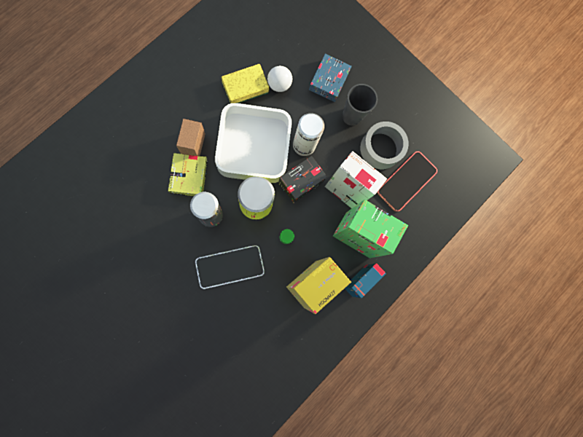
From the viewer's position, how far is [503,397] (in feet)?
5.758

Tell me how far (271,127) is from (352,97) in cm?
19.6

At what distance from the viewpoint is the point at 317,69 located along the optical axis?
40.13 inches

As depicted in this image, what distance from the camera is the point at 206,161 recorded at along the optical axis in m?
0.950

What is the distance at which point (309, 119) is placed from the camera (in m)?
0.858

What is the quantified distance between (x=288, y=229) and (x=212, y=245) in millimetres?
172

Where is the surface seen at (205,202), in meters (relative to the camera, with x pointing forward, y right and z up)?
(0.815, -0.165, 0.030)

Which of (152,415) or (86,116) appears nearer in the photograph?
(152,415)

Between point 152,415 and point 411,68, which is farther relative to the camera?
point 411,68

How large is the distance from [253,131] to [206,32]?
269 millimetres

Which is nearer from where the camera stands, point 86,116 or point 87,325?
point 87,325

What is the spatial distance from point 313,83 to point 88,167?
543 mm

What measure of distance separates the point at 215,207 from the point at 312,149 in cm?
27.2

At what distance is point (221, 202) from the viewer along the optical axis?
953 millimetres

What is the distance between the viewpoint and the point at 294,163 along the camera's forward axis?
0.981 meters

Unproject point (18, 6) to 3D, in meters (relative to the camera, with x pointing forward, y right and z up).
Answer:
(1.815, -1.172, 0.909)

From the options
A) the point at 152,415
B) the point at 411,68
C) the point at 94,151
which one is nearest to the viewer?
the point at 152,415

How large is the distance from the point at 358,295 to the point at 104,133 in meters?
0.665

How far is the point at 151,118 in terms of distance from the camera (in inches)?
38.06

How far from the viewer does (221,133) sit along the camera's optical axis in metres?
0.927

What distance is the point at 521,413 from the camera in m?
1.752

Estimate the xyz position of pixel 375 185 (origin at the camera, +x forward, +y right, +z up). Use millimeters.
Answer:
(807, 161, 63)

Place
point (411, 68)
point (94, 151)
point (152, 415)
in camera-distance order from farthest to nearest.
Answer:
point (411, 68) > point (94, 151) > point (152, 415)
